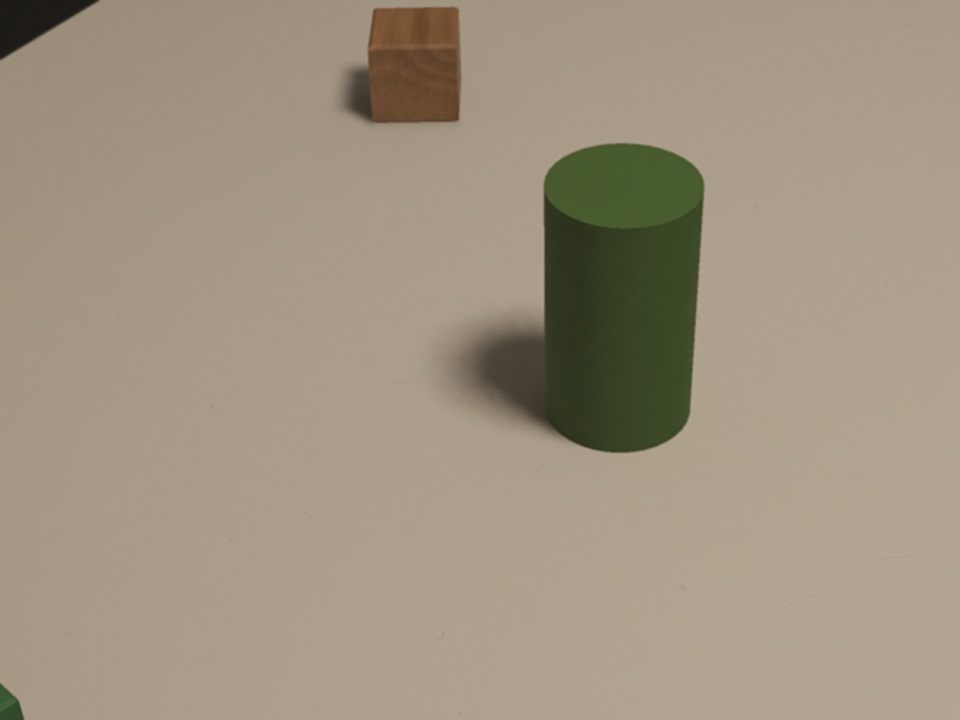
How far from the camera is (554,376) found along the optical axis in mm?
518

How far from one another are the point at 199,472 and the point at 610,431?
126 mm

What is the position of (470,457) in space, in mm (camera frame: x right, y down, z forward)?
(-3, 30, 521)

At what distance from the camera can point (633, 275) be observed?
18.91 inches

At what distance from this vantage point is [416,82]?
672mm

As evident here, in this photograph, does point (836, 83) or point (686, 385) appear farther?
point (836, 83)

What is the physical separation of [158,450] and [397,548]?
0.089 m

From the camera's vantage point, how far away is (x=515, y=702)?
0.444 m

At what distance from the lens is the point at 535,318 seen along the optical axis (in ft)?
1.894

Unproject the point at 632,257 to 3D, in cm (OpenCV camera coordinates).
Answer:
(4.3, -2.9, 47.7)

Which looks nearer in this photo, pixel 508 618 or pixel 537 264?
pixel 508 618

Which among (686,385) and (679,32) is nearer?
(686,385)

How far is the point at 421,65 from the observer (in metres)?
0.667

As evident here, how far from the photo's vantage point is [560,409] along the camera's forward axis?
52.3cm

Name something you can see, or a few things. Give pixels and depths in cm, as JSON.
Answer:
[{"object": "block", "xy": [415, 64], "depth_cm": 66.7}]

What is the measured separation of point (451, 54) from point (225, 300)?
0.478 feet

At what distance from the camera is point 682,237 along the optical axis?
18.88 inches

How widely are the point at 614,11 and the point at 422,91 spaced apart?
0.419ft
